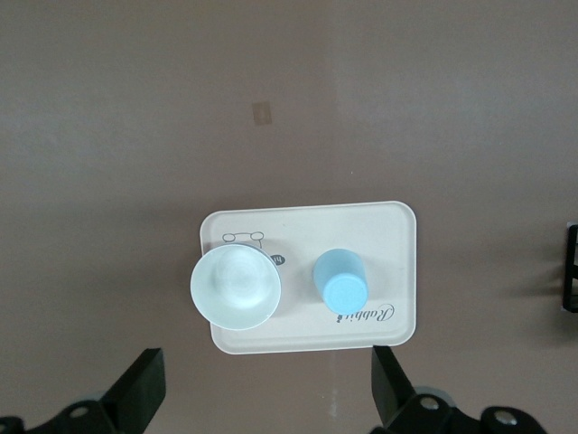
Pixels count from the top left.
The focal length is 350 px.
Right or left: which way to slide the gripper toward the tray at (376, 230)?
right
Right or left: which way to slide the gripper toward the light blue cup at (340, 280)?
right
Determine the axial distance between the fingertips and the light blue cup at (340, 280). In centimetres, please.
26.3 cm
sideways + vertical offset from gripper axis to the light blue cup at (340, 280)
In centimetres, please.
right 6.9 cm / down 3.4 cm
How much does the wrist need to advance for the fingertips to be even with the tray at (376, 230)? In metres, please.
0.340 m
